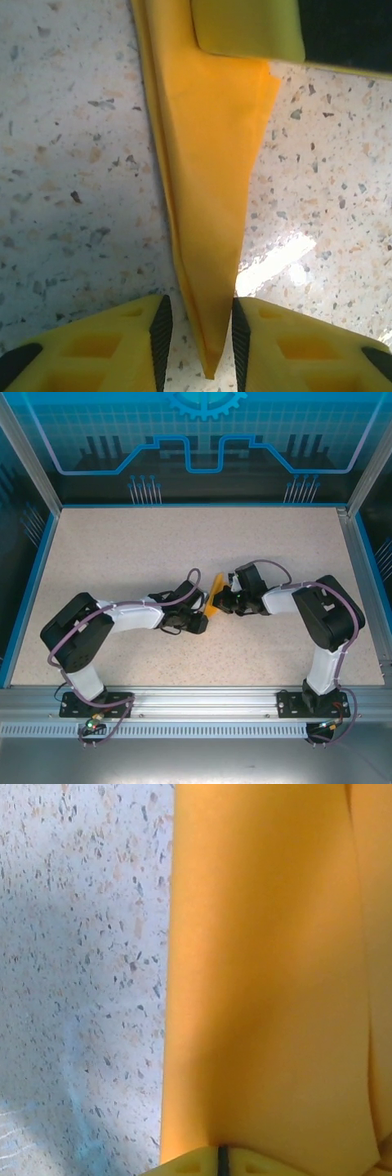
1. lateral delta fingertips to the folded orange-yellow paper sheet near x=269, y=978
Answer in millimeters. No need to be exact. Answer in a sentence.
The side offset from the fingertips to the folded orange-yellow paper sheet near x=269, y=978 works out to 8 mm right.
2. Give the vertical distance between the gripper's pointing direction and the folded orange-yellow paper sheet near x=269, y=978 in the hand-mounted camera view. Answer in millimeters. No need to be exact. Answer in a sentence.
Measured in the wrist cam image, the folded orange-yellow paper sheet near x=269, y=978's vertical distance from the end effector's aim line is 47 mm up.
